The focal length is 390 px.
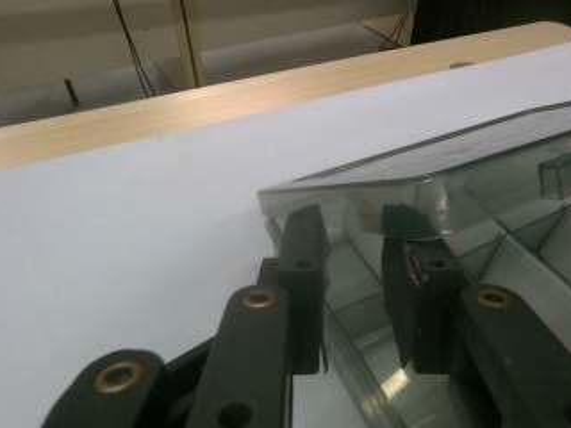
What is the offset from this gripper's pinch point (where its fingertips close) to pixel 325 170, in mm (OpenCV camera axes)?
(11, -39, 164)

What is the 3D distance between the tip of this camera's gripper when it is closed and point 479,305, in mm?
50

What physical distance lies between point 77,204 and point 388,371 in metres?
0.21

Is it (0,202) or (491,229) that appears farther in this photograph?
(0,202)

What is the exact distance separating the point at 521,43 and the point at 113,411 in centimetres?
61.7

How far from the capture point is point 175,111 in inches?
14.79

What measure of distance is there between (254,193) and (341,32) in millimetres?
2095

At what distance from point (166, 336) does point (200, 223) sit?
74 mm

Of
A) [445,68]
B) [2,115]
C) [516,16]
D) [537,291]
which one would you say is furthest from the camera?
[2,115]

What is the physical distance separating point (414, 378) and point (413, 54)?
0.42 metres

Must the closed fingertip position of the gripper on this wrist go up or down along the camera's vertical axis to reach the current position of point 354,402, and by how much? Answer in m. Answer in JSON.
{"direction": "down", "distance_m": 0.075}

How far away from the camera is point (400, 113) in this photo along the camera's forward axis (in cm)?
33.1

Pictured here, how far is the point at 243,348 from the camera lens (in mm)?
60

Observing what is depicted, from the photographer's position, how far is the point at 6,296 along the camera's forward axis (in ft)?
0.68

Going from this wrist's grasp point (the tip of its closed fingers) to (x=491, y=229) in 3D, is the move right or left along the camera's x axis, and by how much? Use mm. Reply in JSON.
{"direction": "right", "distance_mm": 83}

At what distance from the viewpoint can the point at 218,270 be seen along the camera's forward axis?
0.22 m

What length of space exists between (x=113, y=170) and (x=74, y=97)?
154.9 centimetres

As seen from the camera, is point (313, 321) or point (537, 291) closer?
point (313, 321)

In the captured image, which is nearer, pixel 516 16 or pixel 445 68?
pixel 445 68

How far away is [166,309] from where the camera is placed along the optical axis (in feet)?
0.66

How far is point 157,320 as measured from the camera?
0.648ft

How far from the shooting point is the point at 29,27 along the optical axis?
43.11 inches

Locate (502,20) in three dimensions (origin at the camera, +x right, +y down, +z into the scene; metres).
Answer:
(0.635, -0.568, 1.082)

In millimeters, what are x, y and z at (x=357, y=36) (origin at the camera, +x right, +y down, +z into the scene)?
(391, -955, 2055)

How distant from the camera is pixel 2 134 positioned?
1.139ft

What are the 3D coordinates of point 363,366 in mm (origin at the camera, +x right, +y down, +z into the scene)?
(28, 55, 138)

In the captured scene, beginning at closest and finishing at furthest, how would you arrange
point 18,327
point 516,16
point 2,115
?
point 18,327 → point 516,16 → point 2,115
